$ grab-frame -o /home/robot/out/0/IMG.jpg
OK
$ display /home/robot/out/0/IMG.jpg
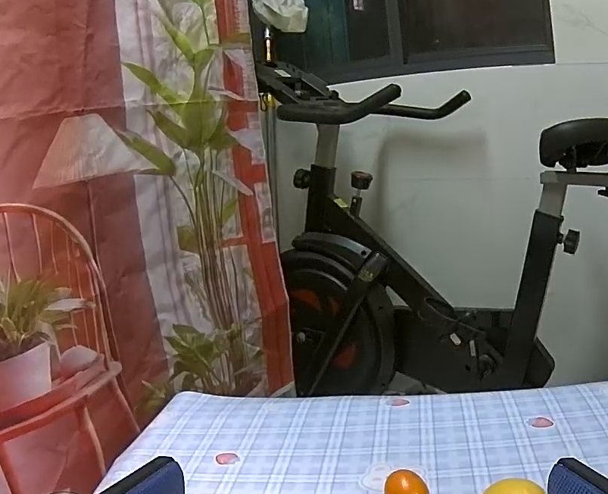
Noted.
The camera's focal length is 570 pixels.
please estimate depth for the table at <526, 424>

The picture puts the table at <526, 424> at a depth of 0.57 m.

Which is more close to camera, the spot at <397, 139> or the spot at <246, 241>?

Checking the spot at <397, 139> against the spot at <246, 241>, the one with less depth is the spot at <246, 241>.

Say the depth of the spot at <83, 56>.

The camera sees the spot at <83, 56> at a depth of 0.96 m.

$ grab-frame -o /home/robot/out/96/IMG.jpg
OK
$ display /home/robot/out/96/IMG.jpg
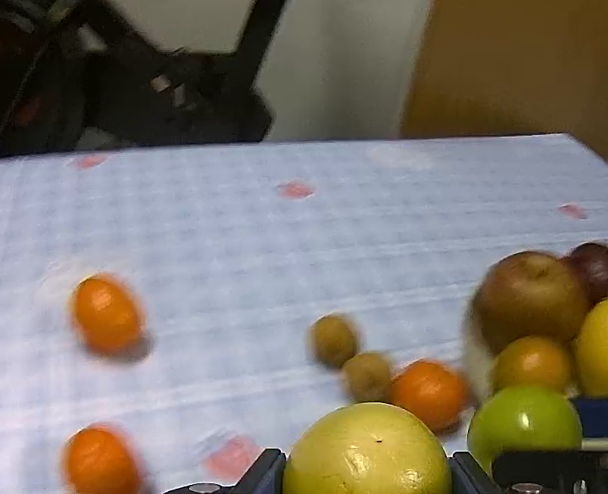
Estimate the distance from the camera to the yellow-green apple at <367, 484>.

The distance between the lens and the yellow-green apple at <367, 484> is 0.12 m.

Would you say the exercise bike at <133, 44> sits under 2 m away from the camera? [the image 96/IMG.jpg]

Yes.

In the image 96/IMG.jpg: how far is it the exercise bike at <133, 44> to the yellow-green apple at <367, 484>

Measured in 3D, the distance from the exercise bike at <133, 44> to the yellow-green apple at <367, 484> is 0.86 m.

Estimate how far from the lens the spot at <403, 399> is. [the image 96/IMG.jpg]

The spot at <403, 399> lies at roughly 0.26 m from the camera.

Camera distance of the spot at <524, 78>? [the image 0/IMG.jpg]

Judging by eye, the spot at <524, 78> is 1.34 m from the camera.

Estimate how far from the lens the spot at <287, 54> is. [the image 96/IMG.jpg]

The range from the camera to the spot at <287, 54> is 1.31 m.

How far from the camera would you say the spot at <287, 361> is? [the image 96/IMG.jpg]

The distance from the camera to the spot at <287, 361> is 0.30 m.

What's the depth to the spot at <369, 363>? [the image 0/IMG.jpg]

The spot at <369, 363> is at a depth of 1.44 m.

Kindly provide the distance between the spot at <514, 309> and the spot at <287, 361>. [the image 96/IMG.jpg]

Taking depth into account, the spot at <514, 309> and the spot at <287, 361> are 0.13 m apart.

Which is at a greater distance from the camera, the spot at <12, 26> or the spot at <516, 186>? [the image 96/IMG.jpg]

Between the spot at <12, 26> and the spot at <516, 186>, the greater distance from the camera belongs to the spot at <12, 26>.

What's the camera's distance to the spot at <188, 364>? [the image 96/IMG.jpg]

The distance between the lens and the spot at <188, 364> is 0.29 m.

